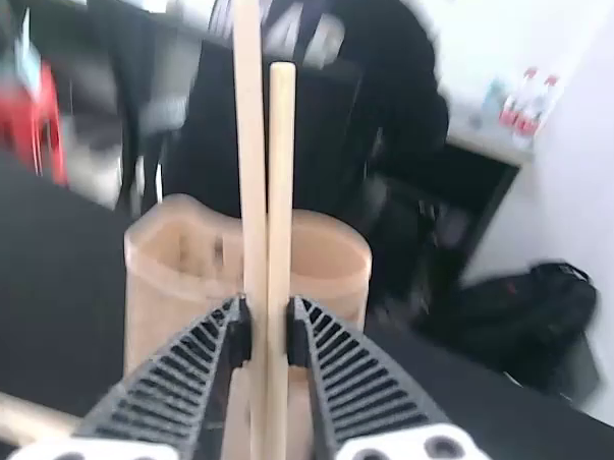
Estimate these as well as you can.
Q: Can you tell how much farther the camera is from the spot at pixel (535, 293) than from the spot at pixel (360, 411)? Reply in plain English.
A: About 1088 mm further away.
Q: 800 mm: is the spot at pixel (11, 246) farther than that from the camera? Answer yes or no.
A: No.
Q: what is distance between the spot at pixel (535, 293) and the spot at pixel (11, 246)
Reply in plain English.
A: It comes to 1137 mm.
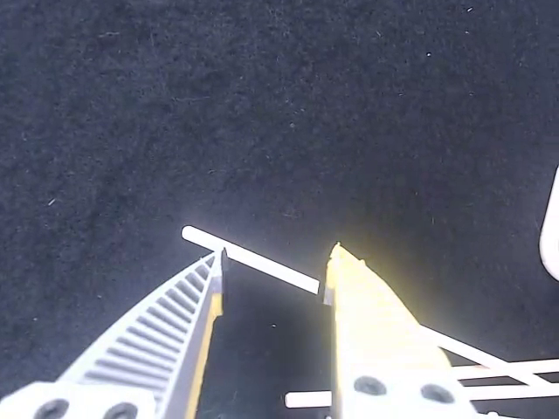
Q: Can you tell how much farther the camera is from the spot at pixel (217, 44) than from the spot at pixel (33, 202)? Reply in plain English.
A: About 23 mm further away.
Q: 400 mm: is the spot at pixel (155, 253) farther than that from the camera? Answer yes or no.
A: No.
Q: what is distance between the spot at pixel (311, 133) and the spot at pixel (217, 44)
Reply in plain English.
A: It comes to 57 mm.
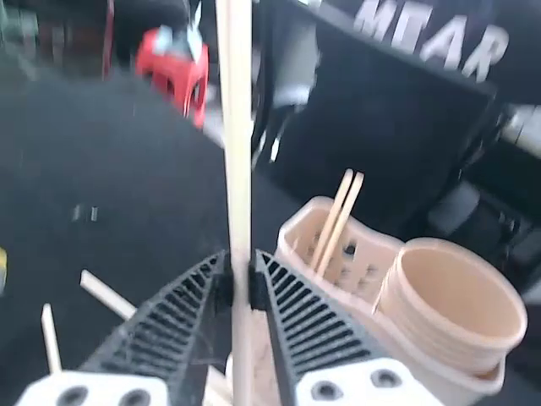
Q: 88 mm: is the spot at pixel (302, 281) farther than that from the camera? Answer yes or no.
A: Yes.
Q: what is distance between the spot at pixel (347, 125) and the spot at pixel (357, 242)
Reply in plain English.
A: It comes to 452 mm.
